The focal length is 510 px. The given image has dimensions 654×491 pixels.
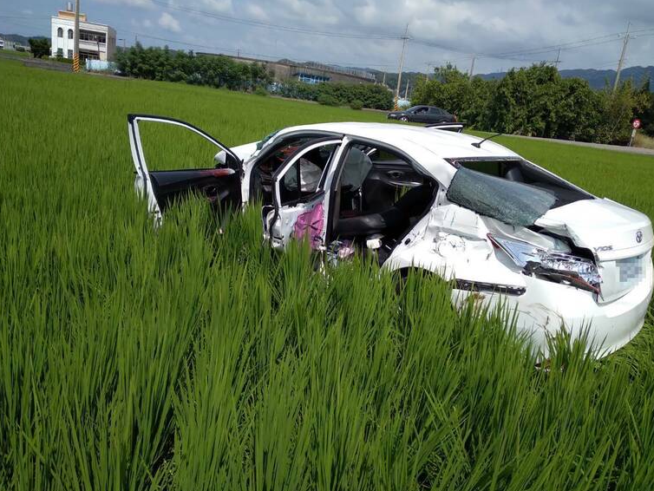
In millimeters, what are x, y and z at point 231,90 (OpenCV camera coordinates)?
(-9768, -15775, 51975)

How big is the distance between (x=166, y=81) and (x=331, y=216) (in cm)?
5507

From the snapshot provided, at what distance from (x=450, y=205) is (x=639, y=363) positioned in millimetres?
1286

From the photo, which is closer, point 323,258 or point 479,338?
point 479,338

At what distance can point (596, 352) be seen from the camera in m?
2.14

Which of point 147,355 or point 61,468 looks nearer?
point 61,468

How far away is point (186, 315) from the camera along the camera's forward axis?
2.12 metres

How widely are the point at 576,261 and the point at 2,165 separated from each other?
16.2ft

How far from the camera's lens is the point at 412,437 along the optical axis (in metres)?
1.72

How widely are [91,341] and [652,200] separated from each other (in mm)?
8829

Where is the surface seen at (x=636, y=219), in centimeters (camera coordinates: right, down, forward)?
(186, -15, 308)

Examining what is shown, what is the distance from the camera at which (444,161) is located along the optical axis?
3.21m

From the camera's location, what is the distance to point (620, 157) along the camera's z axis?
20.6 meters

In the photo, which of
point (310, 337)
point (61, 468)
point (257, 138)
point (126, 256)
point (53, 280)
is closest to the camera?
point (61, 468)

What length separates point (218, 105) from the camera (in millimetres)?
21885

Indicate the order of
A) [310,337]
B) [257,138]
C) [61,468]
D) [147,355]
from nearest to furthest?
[61,468] < [147,355] < [310,337] < [257,138]

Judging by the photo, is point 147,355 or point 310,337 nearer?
point 147,355

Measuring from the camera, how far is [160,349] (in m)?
1.80

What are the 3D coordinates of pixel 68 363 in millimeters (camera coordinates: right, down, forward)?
(-828, 377, 1637)

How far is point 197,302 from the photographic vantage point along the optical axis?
2323 mm

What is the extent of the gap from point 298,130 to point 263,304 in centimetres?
243

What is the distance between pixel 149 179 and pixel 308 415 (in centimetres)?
315

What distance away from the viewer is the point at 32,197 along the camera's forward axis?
12.4ft
